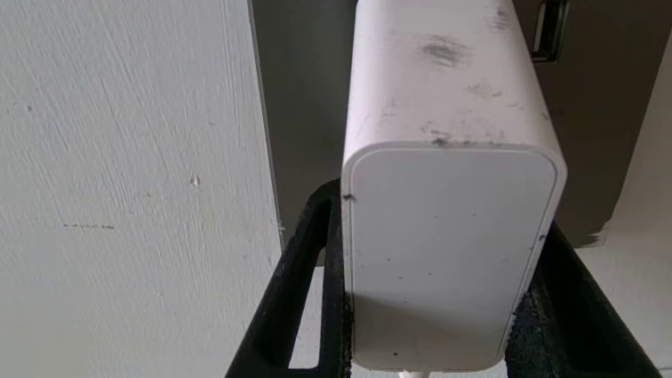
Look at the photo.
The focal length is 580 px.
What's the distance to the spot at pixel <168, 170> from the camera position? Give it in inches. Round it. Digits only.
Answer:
6
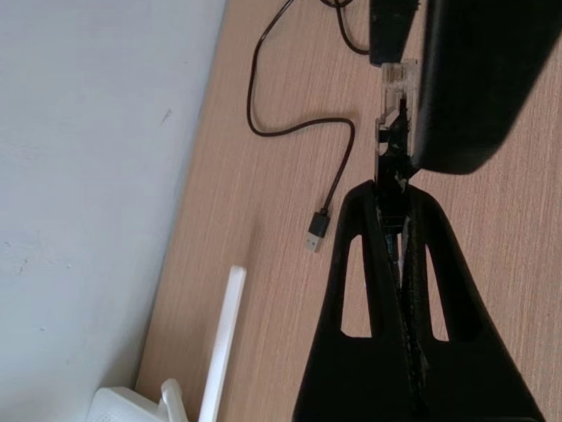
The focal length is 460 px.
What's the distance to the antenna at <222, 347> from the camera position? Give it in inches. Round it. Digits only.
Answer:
15
